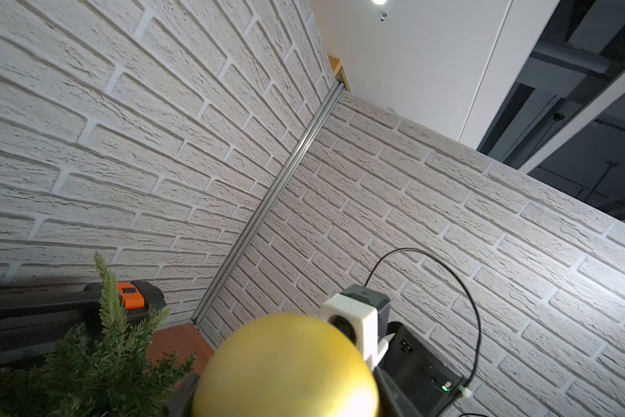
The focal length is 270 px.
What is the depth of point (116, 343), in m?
0.28
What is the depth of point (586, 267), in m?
0.62
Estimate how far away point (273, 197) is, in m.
0.96
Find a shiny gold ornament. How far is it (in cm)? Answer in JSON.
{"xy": [287, 388], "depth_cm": 7.3}
